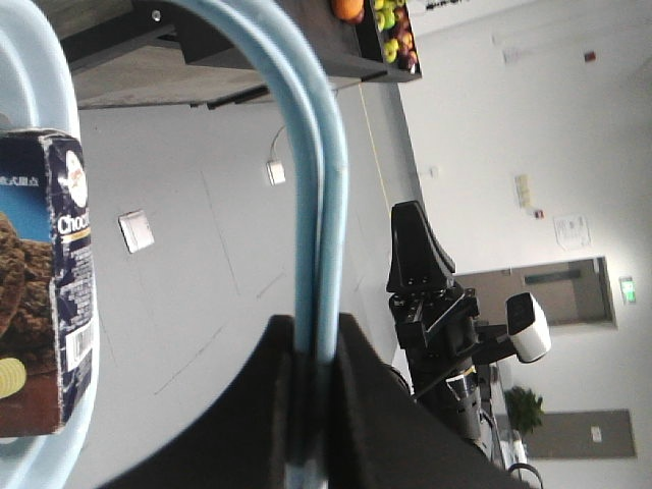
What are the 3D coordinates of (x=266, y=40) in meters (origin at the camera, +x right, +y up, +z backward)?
(-0.009, 0.033, -0.091)

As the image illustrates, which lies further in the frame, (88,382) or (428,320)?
(428,320)

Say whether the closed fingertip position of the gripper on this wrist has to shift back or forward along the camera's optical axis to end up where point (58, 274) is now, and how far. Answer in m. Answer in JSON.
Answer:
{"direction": "forward", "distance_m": 0.083}

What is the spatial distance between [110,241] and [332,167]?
4.954 feet

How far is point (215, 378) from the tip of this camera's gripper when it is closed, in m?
1.825

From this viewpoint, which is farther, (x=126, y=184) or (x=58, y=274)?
(x=126, y=184)

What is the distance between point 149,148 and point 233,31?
5.787 ft

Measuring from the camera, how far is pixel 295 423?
0.270 feet

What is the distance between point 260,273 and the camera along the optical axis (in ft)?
7.729

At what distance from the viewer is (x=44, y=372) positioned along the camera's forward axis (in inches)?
8.00

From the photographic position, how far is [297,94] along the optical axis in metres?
0.093

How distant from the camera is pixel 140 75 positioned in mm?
1086

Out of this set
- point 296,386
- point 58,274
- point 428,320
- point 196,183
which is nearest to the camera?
point 296,386

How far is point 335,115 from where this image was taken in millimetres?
93

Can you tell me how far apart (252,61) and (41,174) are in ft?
0.455

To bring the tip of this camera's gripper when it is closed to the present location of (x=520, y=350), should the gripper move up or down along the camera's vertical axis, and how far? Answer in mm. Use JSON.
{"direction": "down", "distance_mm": 71}

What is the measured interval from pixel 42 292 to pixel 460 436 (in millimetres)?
347

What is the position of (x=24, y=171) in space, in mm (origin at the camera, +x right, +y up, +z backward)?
(-109, 19, -191)

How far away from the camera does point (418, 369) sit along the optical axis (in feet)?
1.362

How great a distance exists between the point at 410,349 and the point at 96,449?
3.793 ft

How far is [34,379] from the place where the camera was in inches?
7.95

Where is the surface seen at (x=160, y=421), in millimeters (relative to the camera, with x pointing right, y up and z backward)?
(-459, -595, -1507)

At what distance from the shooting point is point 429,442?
67 mm

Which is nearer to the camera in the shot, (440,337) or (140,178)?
(440,337)

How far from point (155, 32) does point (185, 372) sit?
1.209 m

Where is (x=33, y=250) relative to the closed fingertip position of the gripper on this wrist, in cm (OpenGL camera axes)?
(-11.0, 1.9, -7.8)

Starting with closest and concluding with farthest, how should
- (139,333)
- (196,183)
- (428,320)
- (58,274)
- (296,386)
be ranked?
1. (296,386)
2. (58,274)
3. (428,320)
4. (139,333)
5. (196,183)
